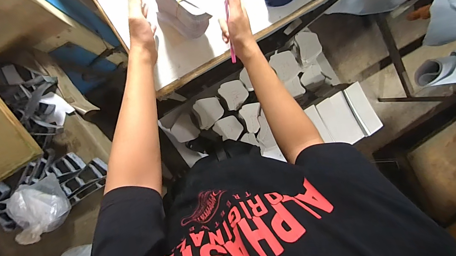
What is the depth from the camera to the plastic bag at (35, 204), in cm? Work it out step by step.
Edge pixels: (9, 217), (65, 194)
Actual size across the view ≈ 15.3 cm
Size in the image = sqrt((65 - 9)^2 + (217 - 194)^2) = 61 px
Focal length ≈ 220 px
Distance = focal length * actual size / size in the image = 220 * 15.3 / 61 = 55.2 cm
